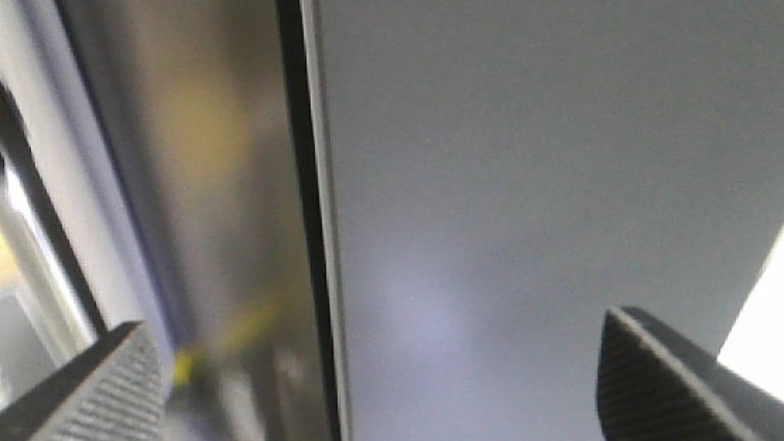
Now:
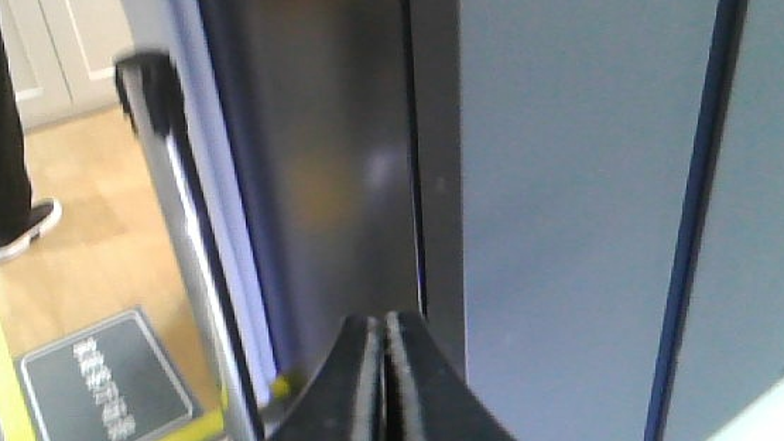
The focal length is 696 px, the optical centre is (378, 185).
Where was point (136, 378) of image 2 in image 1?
[18, 361]
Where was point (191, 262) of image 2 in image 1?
[55, 302]
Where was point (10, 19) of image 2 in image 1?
out of view
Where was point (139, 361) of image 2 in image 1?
[21, 340]
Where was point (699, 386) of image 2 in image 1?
hidden
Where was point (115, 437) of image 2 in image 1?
hidden
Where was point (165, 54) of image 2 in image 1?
out of view
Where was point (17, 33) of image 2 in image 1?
out of view
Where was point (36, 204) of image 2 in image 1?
out of view
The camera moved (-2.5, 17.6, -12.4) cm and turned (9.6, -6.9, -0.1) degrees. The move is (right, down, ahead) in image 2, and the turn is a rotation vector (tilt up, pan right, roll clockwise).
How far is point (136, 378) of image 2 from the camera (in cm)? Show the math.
Same point in image 1: (18, 361)
Lens distortion: small
With the camera's turn undone = (18, 361) rotated by (-9.6, 6.9, 0.1) degrees = (101, 478)
Parallax in y = 478 - 378 = 100 px
Pixels from centre = 478 - 185 = 293 px
Depth = (focal length · move down - pixels from centre · move ahead) / parallax = (696 · 17.6 - 293 · (-12.4)) / 100 = (12249.6 - (-3633.2)) / 100 = 15882.8 / 100 = 158.8 cm
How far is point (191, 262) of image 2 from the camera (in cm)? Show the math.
Same point in image 1: (55, 302)
Lens distortion: small
With the camera's turn undone = (55, 302) rotated by (-9.6, 6.9, 0.1) degrees = (141, 417)
Parallax in y = 417 - 262 = 155 px
Pixels from centre = 417 - 185 = 232 px
Depth = (focal length · move down - pixels from centre · move ahead) / parallax = (696 · 17.6 - 232 · (-12.4)) / 155 = (12249.6 - (-2876.8)) / 155 = 15126.4 / 155 = 97.6 cm
